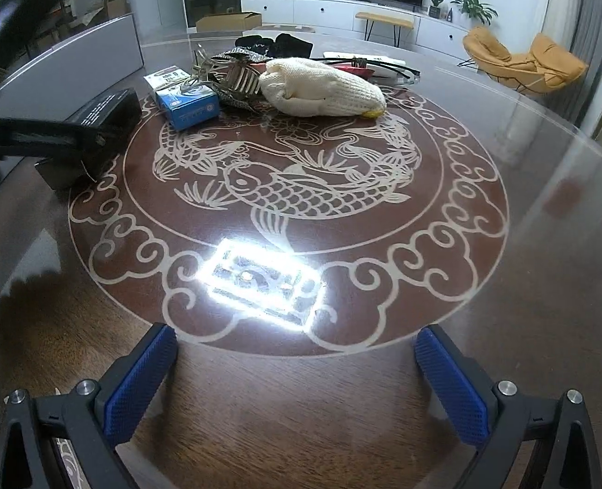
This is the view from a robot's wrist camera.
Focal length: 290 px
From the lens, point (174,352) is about 105mm away.
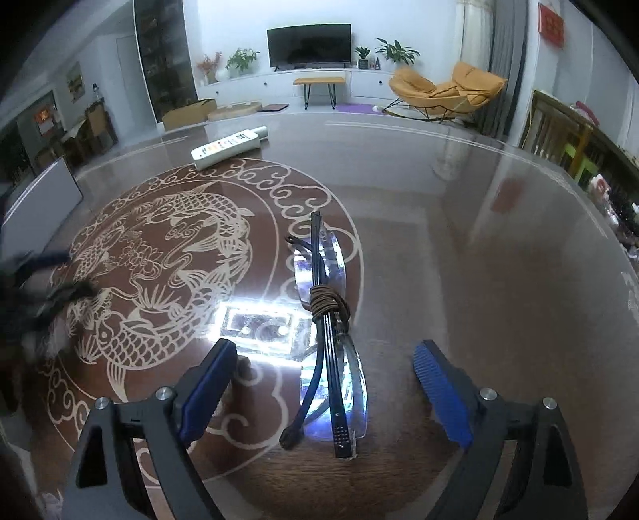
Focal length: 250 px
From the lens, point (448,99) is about 1151mm away.
